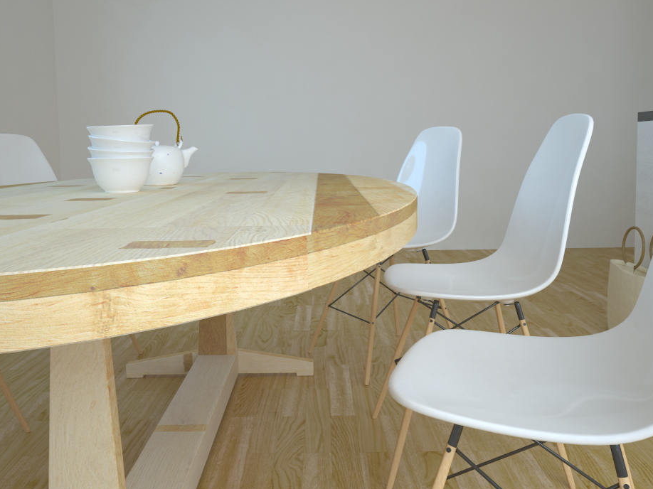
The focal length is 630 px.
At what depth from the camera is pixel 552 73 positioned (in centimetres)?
480

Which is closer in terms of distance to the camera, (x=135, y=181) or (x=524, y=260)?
(x=135, y=181)

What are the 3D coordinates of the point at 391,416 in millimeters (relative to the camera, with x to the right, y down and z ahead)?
(198, 525, 1973)

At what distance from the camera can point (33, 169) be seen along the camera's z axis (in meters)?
2.60

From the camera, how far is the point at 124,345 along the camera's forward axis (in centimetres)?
269

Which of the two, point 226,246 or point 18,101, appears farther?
point 18,101

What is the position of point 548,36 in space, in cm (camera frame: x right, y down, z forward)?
(170, -159, 475)

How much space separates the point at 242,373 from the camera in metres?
2.35

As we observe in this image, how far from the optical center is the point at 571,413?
2.95ft

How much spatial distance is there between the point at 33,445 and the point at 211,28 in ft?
12.0

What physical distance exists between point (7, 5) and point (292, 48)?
1988mm

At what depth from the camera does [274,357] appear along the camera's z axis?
231 cm

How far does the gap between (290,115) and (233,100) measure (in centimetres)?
46

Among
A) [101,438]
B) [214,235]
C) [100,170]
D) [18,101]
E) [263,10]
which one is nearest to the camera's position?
[214,235]

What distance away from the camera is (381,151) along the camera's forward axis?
488cm

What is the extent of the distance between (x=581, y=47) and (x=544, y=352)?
432 cm

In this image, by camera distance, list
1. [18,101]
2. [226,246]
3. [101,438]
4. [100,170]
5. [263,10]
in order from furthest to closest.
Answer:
[263,10] → [18,101] → [100,170] → [101,438] → [226,246]

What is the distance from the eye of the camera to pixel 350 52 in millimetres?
4759

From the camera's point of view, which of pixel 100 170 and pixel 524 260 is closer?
pixel 100 170

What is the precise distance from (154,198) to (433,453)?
3.37 ft

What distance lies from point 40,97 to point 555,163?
3993 mm

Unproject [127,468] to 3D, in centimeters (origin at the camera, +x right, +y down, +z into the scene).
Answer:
(-52, 58, 168)

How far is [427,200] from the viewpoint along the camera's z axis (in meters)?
2.53
